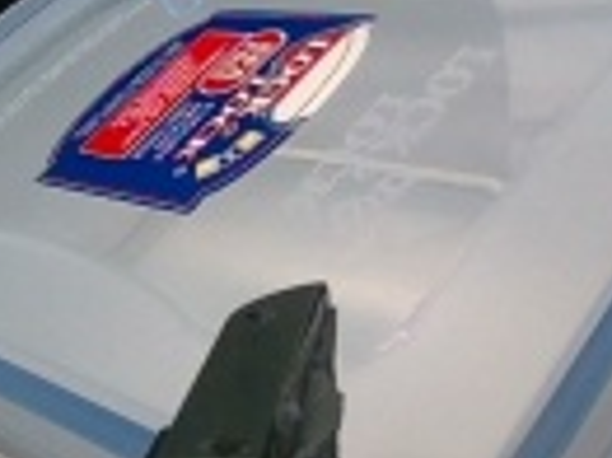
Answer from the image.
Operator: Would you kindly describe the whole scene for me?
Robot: A translucent plastic container, with blue strips along its edges, fills most of the view. A blue label with red and white printing is near the top left, and faint raised lettering shows on the clear surface beside it. A dark gripper finger reaches up from the bottom edge.
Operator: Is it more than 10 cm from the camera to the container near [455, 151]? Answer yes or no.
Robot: yes
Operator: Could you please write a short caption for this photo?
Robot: A clear plastic container with a blue and red label, seen past a dark gripper finger.
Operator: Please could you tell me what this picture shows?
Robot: It shows a close-up of a see-through plastic container with blue edging and a colourful printed label, with a dark gripper finger in front of it.
